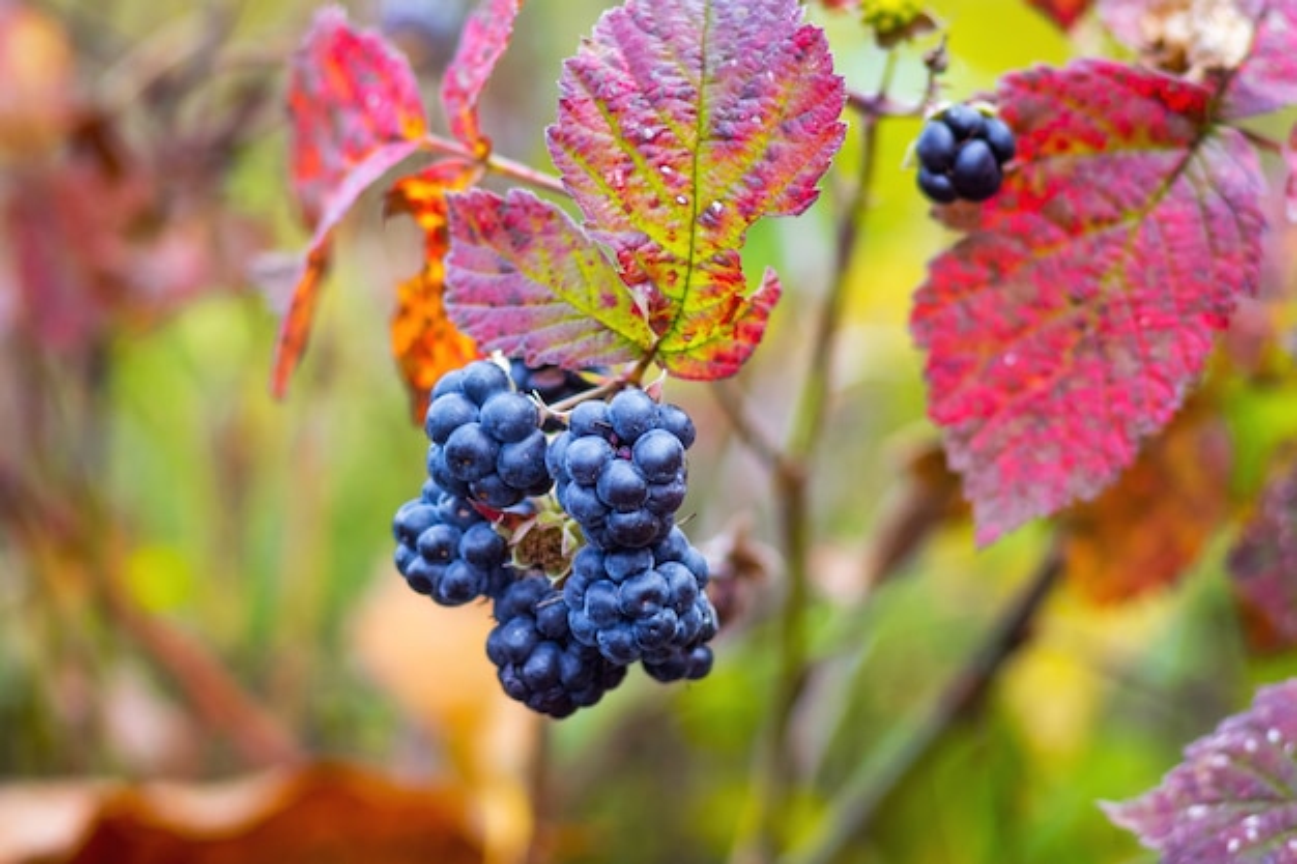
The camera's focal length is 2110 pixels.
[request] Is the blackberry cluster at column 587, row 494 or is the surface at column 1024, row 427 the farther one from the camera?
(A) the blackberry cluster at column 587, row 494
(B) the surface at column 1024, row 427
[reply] B
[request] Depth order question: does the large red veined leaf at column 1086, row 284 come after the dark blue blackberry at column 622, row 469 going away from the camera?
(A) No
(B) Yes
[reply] B
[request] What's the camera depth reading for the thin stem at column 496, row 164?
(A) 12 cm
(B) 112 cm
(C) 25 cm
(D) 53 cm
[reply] C
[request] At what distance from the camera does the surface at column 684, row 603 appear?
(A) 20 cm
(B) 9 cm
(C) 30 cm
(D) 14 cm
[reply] A
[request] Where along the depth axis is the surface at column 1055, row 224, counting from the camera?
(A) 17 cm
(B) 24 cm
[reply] B
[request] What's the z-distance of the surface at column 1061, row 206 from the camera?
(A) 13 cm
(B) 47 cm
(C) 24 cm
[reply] C
